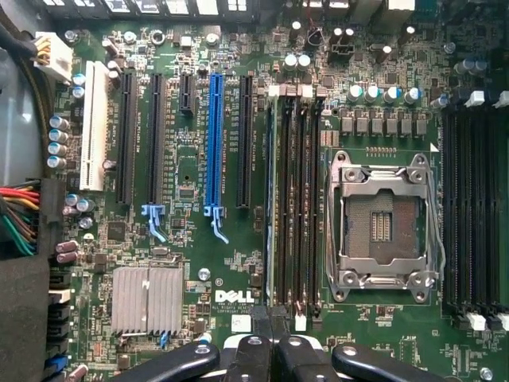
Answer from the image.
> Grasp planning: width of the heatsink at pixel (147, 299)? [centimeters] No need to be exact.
4 centimeters
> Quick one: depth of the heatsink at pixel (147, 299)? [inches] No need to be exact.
8 inches
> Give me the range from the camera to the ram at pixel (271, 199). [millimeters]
205 millimeters
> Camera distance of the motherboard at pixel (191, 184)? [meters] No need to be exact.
0.22 meters
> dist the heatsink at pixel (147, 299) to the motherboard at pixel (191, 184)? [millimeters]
83 millimeters
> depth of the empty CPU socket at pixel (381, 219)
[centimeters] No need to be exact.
22 centimeters
